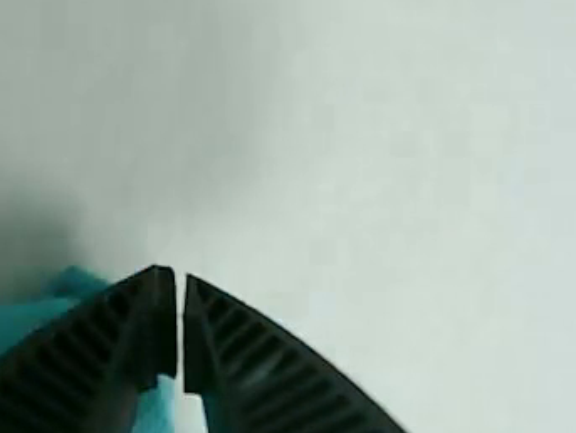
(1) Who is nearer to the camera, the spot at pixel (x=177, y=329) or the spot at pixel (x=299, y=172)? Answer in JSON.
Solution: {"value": "spot at pixel (x=177, y=329)"}
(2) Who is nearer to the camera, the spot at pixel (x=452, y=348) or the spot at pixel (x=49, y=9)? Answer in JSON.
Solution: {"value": "spot at pixel (x=49, y=9)"}
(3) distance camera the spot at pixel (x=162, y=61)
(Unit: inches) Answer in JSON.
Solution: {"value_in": 5.5}
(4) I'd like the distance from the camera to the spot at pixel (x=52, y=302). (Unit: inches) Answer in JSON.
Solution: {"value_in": 5.3}
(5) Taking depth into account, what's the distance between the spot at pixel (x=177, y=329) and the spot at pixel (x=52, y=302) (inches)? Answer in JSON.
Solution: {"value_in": 1.0}
